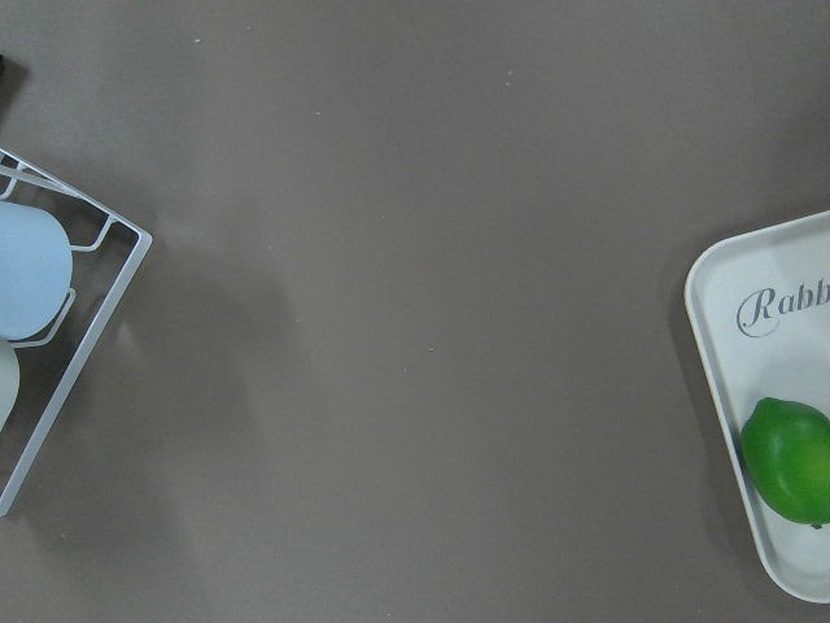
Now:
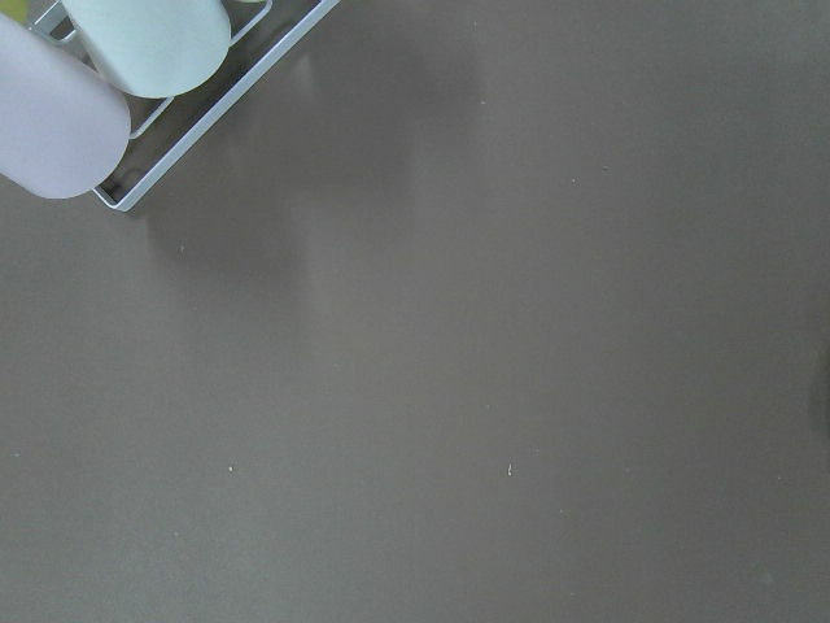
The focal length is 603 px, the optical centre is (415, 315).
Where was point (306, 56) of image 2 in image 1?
[124, 323]
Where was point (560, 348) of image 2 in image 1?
[440, 538]
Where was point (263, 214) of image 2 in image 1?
[127, 483]
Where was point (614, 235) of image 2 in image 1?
[458, 413]
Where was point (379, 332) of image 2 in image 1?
[264, 569]
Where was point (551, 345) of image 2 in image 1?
[431, 538]
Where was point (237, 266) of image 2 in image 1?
[117, 539]
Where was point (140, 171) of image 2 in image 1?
[8, 474]
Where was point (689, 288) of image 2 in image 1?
[547, 445]
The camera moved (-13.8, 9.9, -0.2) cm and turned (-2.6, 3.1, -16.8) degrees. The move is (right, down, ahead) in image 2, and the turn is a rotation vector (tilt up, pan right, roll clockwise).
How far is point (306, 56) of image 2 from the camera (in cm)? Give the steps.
Match in image 1: (124, 323)
Lens distortion: small
With the camera's turn undone = (124, 323) rotated by (2.6, -3.1, 16.8) degrees = (97, 204)
Parallax in x = 97 - 306 = -209 px
Pixels from centre = 97 - 415 = -318 px
Depth = (focal length * move right - pixels from centre * move ahead) / parallax = (603 * (-13.8) - (-318) * (-0.2)) / (-209) = (-8321.4 - 63.6) / (-209) = -8385 / (-209) = 40.1 cm
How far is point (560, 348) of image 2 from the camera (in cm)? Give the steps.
Match in image 1: (440, 538)
Lens distortion: small
With the camera's turn undone = (440, 538) rotated by (2.6, -3.1, 16.8) degrees = (347, 501)
Parallax in x = 347 - 560 = -213 px
Pixels from centre = 347 - 415 = -68 px
Depth = (focal length * move right - pixels from centre * move ahead) / parallax = (603 * (-13.8) - (-68) * (-0.2)) / (-213) = (-8321.4 - 13.6) / (-213) = -8335 / (-213) = 39.1 cm
